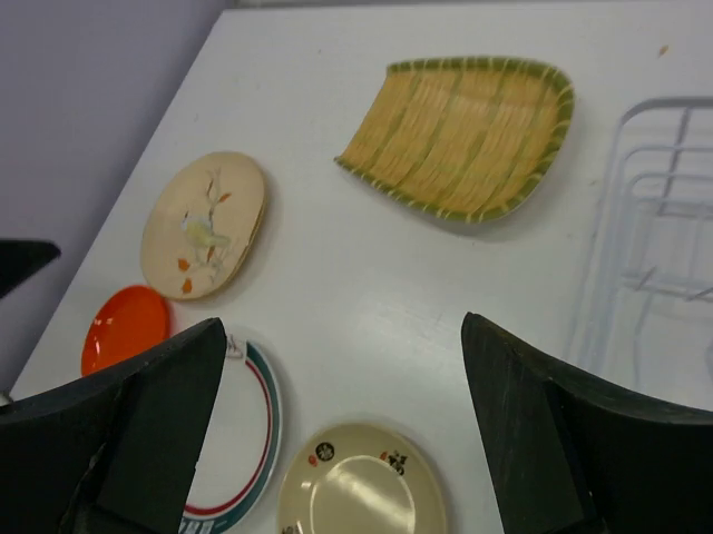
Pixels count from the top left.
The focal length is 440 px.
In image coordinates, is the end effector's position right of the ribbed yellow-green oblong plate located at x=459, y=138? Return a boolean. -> False
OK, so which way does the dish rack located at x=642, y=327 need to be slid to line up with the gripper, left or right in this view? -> left
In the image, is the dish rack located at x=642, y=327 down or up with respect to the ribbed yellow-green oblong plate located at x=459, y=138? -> down
